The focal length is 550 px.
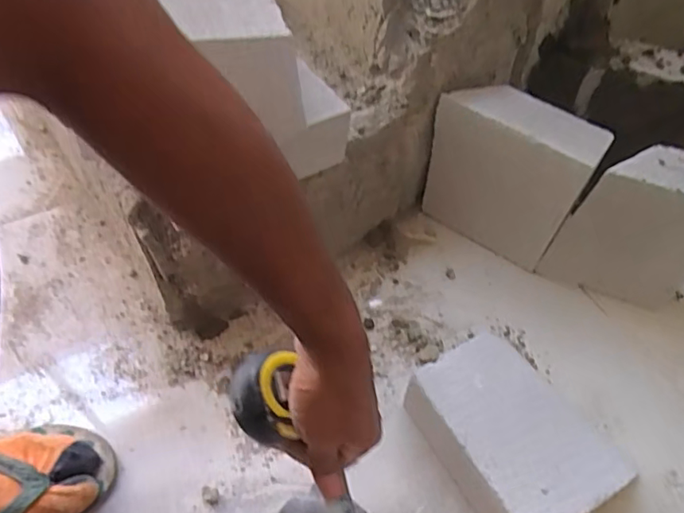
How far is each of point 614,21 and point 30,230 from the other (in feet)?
2.87

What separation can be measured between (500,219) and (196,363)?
0.43 meters

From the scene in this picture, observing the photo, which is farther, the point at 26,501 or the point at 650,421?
the point at 650,421

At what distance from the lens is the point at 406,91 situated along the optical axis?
662 mm

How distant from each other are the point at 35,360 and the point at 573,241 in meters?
0.66

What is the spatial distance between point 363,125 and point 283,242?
13.97 inches

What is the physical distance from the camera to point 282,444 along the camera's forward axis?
42.6 centimetres

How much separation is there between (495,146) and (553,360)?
0.892ft

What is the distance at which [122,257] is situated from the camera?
72.2 centimetres

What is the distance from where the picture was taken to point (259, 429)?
1.357ft

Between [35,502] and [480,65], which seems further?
[480,65]

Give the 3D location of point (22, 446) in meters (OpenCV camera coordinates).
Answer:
(-0.313, 0.186, 0.542)

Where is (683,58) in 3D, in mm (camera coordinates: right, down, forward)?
(460, -266, 736)

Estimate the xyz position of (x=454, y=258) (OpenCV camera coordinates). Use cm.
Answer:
(15.5, 0.2, 75.2)

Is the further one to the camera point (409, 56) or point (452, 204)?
point (452, 204)

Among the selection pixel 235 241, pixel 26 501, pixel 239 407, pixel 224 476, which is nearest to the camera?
pixel 235 241

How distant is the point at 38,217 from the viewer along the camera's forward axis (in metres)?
0.76

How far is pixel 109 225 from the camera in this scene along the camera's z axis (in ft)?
2.48

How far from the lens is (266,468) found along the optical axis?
1.881 feet

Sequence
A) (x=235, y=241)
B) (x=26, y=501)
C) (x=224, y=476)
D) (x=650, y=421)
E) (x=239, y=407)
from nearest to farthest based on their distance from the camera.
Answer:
(x=235, y=241) → (x=239, y=407) → (x=26, y=501) → (x=224, y=476) → (x=650, y=421)

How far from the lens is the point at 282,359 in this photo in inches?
16.77

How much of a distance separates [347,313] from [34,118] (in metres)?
0.73

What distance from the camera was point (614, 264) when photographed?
0.69 metres
